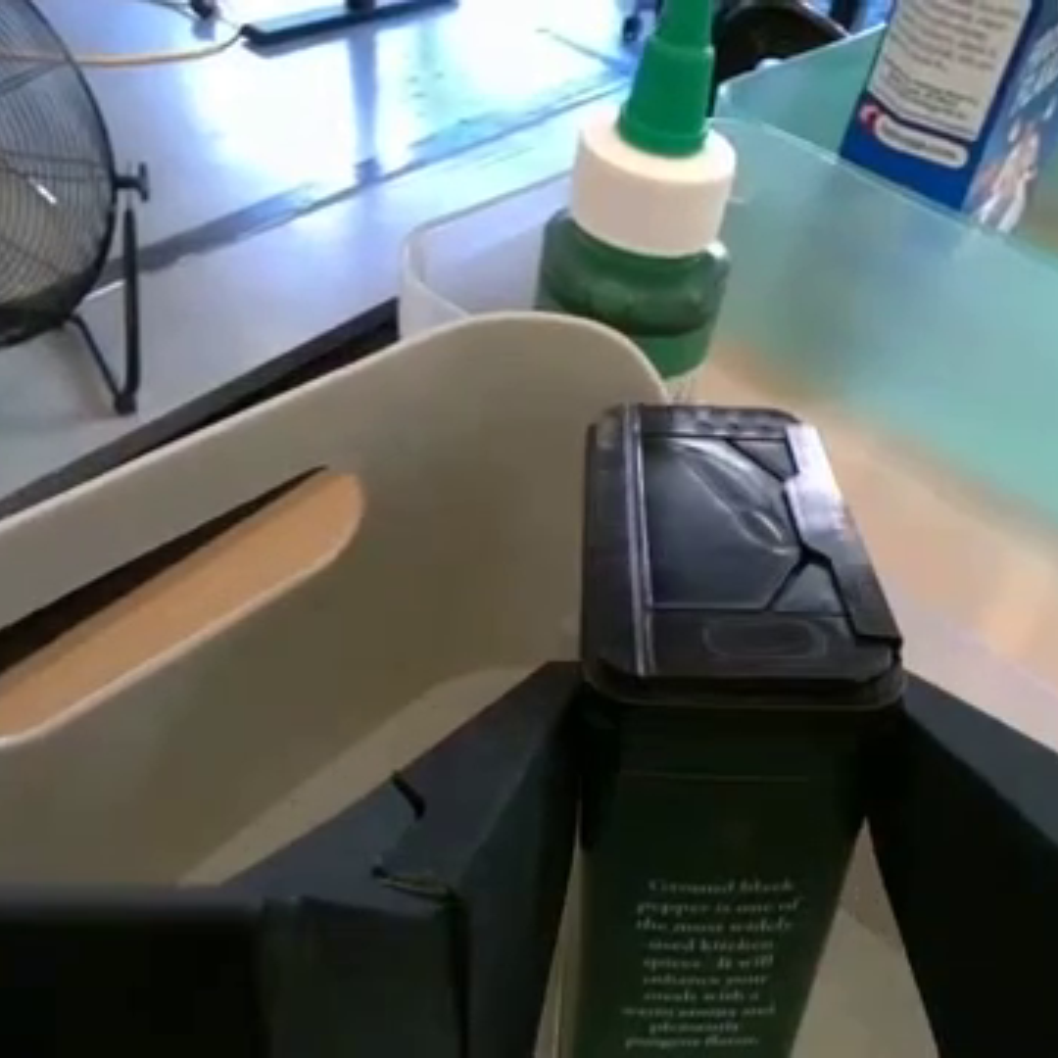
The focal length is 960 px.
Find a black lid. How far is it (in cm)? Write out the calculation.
Position in the image: (733, 606)
Edges: (586, 556), (865, 556)
Size in pixels = 865 − 586 = 279 px
Real size ≈ 3.0 cm
Distance = focal length × real size / size in pixels = 960 × 3.0 / 279 = 10.3 cm
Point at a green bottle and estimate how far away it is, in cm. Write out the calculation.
Position in the image: (636, 265)
Edges: (576, 158), (724, 208)
Size in pixels = √((724 − 576)² + (208 − 158)²) = 156 px
Real size ≈ 2.7 cm
Distance = focal length × real size / size in pixels = 960 × 2.7 / 156 = 16.6 cm
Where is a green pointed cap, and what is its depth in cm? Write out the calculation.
Position in the image: (662, 116)
Edges: (635, 73), (708, 81)
Size in pixels = √((708 − 635)² + (81 − 73)²) = 73 px
Real size ≈ 1.2 cm
Distance = focal length × real size / size in pixels = 960 × 1.2 / 73 = 15.8 cm
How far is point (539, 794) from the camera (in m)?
0.079
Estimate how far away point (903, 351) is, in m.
0.257
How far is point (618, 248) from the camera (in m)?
0.163
